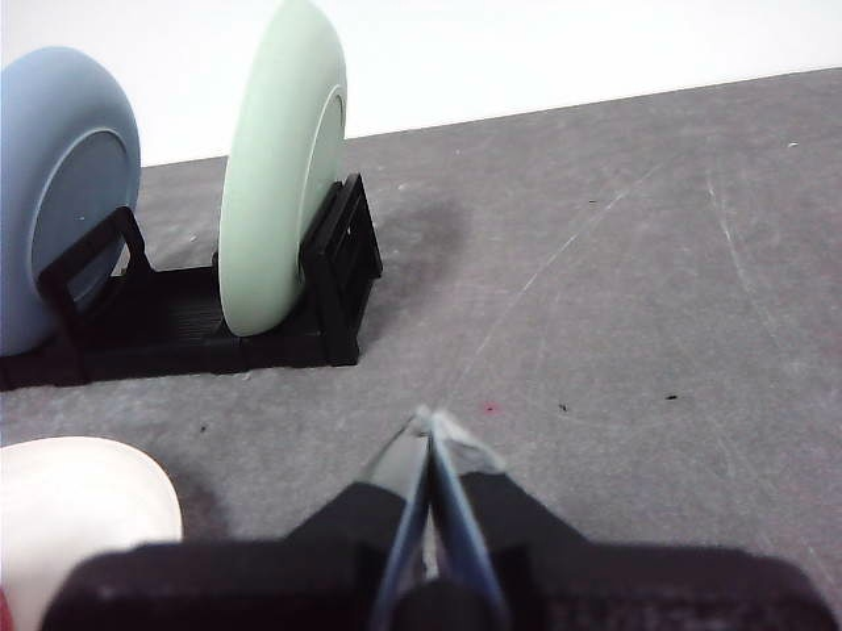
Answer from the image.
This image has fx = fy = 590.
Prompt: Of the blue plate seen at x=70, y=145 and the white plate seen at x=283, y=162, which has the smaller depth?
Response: the white plate

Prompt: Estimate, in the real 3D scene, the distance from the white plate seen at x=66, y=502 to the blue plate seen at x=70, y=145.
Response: roughly 196 mm

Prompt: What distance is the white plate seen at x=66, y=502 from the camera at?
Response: roughly 284 mm

